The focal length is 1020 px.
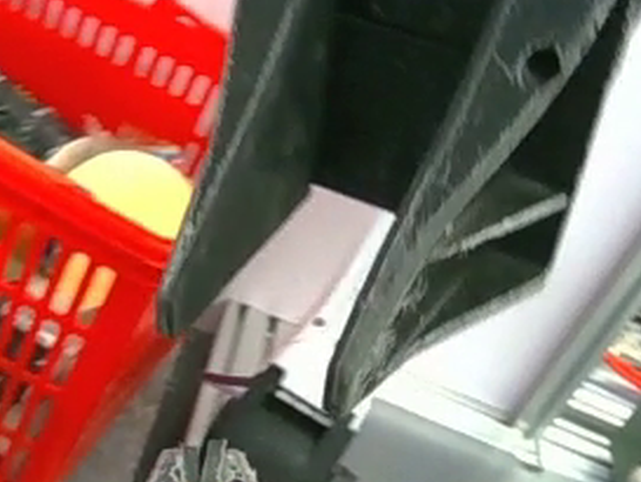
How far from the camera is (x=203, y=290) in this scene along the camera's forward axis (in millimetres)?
234

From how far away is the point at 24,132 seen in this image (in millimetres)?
689

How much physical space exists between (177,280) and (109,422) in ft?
1.544

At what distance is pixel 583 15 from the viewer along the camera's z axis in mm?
211

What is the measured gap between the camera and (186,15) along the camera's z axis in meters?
0.755

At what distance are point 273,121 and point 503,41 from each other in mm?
56

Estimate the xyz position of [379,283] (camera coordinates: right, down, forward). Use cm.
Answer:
(1.1, 0.9, 21.0)

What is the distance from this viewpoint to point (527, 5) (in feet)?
0.702

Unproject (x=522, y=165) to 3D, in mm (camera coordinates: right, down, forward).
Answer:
(46, -17, 245)

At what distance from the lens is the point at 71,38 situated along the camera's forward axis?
0.778m

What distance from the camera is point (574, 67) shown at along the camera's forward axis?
215mm

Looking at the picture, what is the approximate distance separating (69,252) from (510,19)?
336 millimetres

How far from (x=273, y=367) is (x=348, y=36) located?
0.348 metres

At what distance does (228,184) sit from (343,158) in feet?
0.182

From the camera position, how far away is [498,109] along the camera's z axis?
21.5cm

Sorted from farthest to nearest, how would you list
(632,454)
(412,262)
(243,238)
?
(632,454) > (243,238) > (412,262)

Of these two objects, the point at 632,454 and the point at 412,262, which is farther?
the point at 632,454

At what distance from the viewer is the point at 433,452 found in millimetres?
860

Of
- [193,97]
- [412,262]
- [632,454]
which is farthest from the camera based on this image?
[632,454]

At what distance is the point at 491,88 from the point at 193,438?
1.841 feet

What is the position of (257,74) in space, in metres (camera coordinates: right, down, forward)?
(-0.015, -0.037, 0.233)

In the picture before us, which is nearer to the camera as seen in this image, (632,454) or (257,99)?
(257,99)

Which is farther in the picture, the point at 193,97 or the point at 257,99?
the point at 193,97
